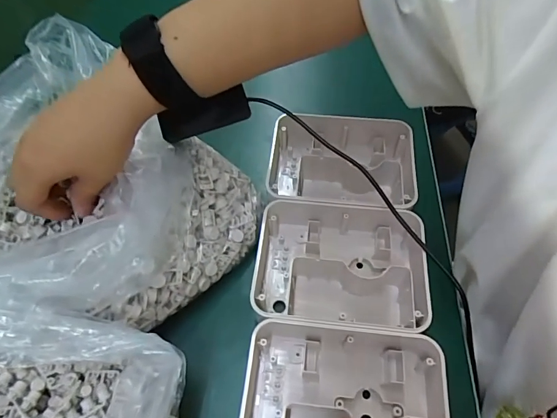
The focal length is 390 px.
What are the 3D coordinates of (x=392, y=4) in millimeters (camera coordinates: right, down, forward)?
(70, -126, 235)

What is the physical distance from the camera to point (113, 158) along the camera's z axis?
0.26 metres

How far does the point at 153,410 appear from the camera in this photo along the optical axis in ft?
0.70

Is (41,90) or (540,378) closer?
(540,378)

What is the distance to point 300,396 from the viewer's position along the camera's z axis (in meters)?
0.28

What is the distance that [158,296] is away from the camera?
27.1 centimetres

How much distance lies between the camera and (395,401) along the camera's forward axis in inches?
10.62

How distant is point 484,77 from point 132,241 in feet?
0.75

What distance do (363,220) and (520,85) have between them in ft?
0.54

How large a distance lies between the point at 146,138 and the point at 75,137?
8.6 cm

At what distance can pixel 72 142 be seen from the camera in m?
0.24

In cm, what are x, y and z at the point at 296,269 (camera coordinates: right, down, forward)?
(1.5, 5.1, 32.6)

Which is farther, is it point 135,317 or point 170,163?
point 170,163

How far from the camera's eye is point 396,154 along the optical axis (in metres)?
0.38

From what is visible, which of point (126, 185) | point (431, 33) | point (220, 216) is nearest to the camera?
point (431, 33)

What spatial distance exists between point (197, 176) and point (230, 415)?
0.18 m

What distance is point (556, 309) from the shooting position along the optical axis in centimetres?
19.8

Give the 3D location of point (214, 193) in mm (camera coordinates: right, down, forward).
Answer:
(-51, -13, 313)

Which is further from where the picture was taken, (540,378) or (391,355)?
(391,355)

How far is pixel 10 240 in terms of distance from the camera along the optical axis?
300 millimetres

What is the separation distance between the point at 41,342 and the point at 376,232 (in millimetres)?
254

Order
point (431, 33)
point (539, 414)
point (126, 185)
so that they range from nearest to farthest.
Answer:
point (539, 414)
point (431, 33)
point (126, 185)

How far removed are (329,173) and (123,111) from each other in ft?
0.64
